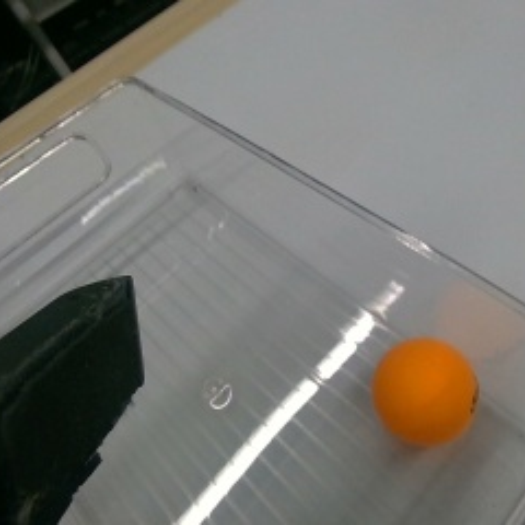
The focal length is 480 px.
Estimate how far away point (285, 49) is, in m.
0.369
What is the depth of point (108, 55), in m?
0.442
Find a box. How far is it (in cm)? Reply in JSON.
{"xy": [31, 202], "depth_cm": 30.8}
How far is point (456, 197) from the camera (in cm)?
26.7
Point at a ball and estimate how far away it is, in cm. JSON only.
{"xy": [425, 390], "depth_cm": 16.8}
